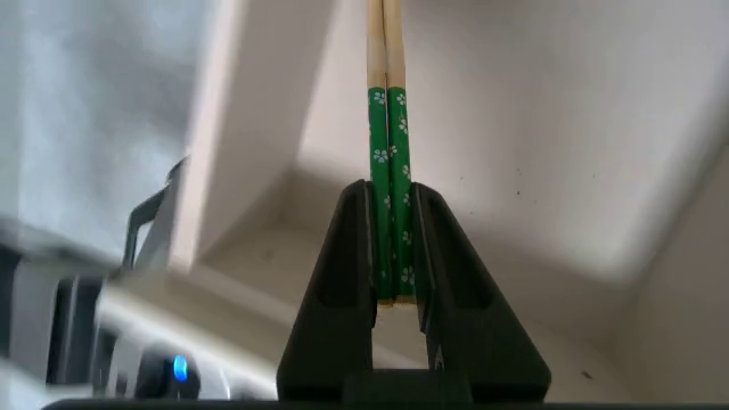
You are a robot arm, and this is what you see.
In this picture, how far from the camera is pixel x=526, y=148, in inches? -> about 12.2 in
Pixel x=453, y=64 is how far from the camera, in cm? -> about 30.8 cm
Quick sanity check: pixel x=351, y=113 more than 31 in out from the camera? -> no
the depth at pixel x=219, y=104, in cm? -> about 21.7 cm
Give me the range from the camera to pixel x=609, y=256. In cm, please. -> about 31.3 cm
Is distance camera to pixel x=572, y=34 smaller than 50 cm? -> yes
